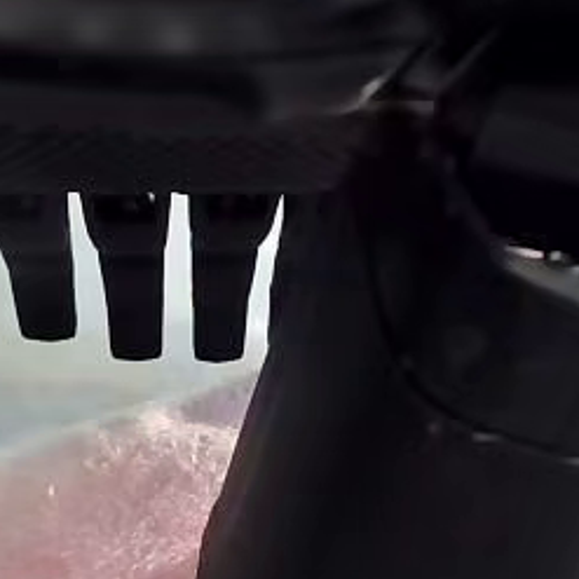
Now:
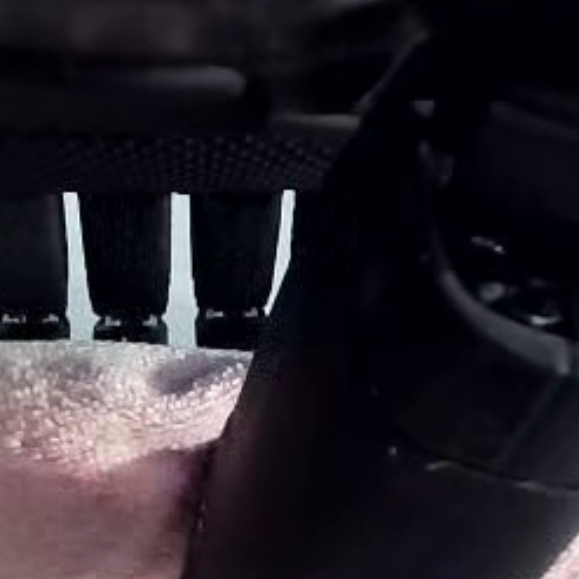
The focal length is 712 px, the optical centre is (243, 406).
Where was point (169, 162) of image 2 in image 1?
on the gripper
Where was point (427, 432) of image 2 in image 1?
on the gripper
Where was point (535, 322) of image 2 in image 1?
on the gripper
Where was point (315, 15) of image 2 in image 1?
on the gripper
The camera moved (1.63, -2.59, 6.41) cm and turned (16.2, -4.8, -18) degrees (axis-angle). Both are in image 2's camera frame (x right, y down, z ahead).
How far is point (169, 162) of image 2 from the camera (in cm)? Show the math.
In image 1: it moves with the camera, so can't triangulate
Depth by eye ≈ 8.0 cm
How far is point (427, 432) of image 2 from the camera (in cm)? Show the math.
In image 1: it moves with the camera, so can't triangulate
Depth by eye ≈ 5.1 cm
